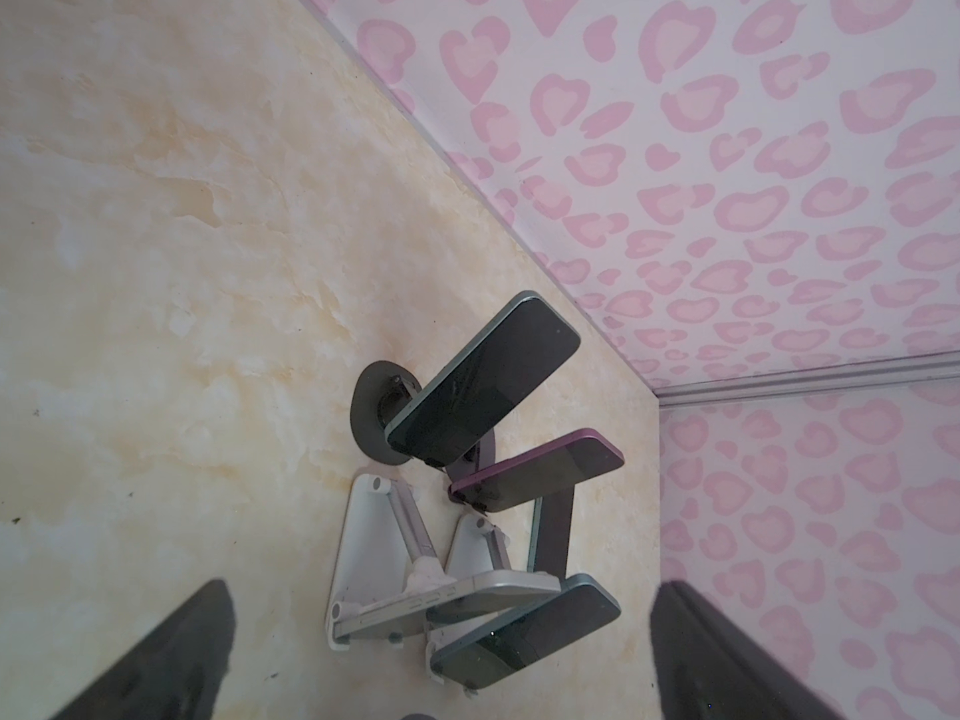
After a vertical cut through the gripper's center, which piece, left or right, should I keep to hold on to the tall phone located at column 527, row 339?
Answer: right
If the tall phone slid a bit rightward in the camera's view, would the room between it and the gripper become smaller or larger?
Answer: larger
